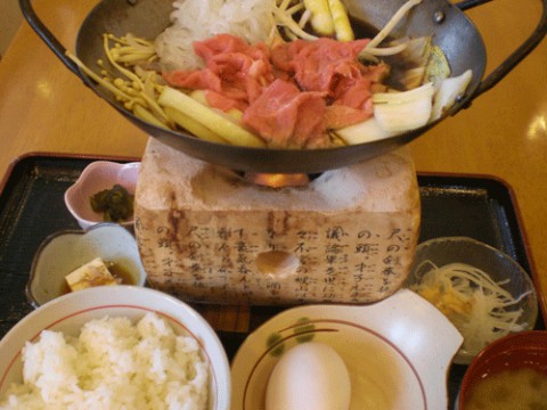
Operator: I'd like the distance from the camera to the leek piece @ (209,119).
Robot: 45.5 centimetres
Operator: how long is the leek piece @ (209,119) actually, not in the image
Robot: 7.0 centimetres
